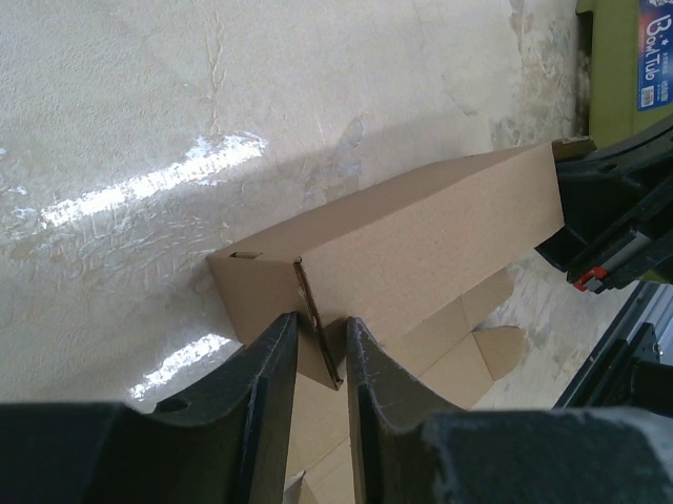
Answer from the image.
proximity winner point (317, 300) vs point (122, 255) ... point (317, 300)
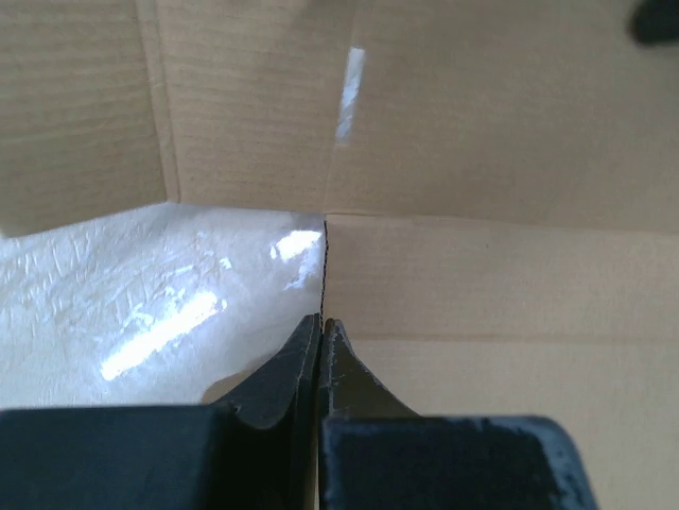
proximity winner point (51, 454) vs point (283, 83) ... point (51, 454)
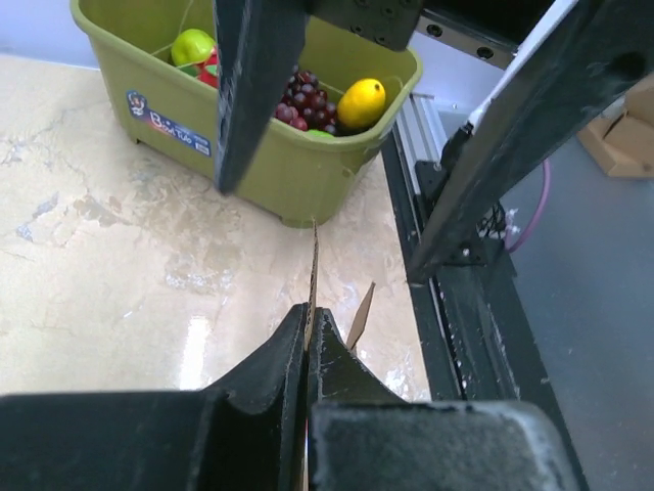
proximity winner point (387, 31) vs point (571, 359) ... point (387, 31)
